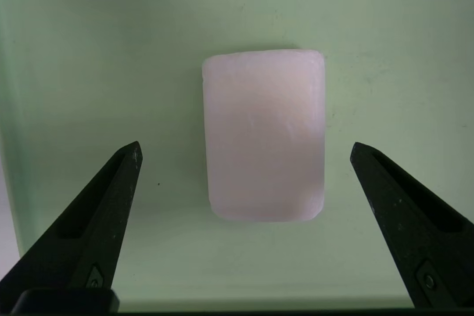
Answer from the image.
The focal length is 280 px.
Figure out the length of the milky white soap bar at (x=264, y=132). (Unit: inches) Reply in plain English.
The maximum extent of the milky white soap bar at (x=264, y=132) is roughly 3.4in.
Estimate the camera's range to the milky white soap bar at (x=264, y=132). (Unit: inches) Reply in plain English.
The z-distance from the camera to the milky white soap bar at (x=264, y=132) is 5.5in.
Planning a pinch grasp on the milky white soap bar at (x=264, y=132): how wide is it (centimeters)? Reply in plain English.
The milky white soap bar at (x=264, y=132) has a width of 5.9cm.
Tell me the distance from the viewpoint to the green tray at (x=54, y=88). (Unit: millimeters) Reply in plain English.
Seen from the camera, the green tray at (x=54, y=88) lies at a depth of 170mm.
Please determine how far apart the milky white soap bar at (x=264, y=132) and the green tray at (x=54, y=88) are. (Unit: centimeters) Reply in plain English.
Going straight from the milky white soap bar at (x=264, y=132) to the green tray at (x=54, y=88) covers 13.0cm.
